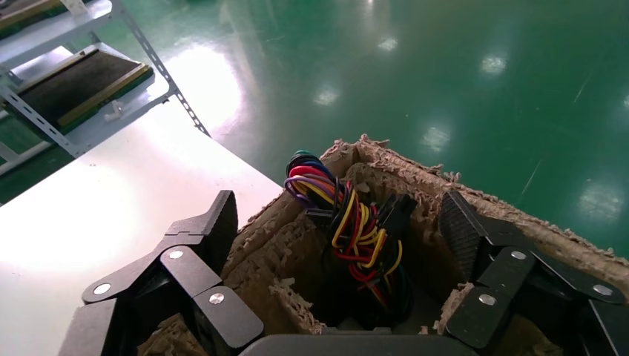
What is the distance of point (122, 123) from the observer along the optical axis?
4.327ft

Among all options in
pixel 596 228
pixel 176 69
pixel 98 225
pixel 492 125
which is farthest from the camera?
pixel 176 69

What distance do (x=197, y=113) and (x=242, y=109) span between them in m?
0.34

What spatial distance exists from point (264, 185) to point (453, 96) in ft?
4.55

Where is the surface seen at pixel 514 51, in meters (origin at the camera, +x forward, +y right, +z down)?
(1.728, 1.064, -0.701)

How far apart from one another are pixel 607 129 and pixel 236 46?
242.3 centimetres

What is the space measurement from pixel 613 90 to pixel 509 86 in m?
0.40

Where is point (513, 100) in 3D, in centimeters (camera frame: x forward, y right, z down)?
(151.3, 92.6, -38.2)

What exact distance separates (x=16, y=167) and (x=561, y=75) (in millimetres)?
3015

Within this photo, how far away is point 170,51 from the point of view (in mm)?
2894

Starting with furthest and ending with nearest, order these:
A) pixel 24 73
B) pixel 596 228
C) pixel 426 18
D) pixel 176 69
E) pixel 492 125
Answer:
1. pixel 176 69
2. pixel 426 18
3. pixel 24 73
4. pixel 492 125
5. pixel 596 228

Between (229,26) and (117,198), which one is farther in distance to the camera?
(229,26)

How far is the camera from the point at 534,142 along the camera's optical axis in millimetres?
1346

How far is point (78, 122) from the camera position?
1.34 metres

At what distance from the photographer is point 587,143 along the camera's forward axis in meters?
1.28

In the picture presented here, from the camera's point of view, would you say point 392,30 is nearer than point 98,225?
No

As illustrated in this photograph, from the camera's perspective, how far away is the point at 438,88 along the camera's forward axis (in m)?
1.70

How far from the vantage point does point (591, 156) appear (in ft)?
4.06

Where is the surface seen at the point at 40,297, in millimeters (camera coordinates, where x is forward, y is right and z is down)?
(518, -447, 187)

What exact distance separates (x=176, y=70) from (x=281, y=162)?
1597mm

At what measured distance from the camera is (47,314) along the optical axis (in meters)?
0.50

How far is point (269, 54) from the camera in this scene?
2.38 meters

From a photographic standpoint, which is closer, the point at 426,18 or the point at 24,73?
the point at 24,73
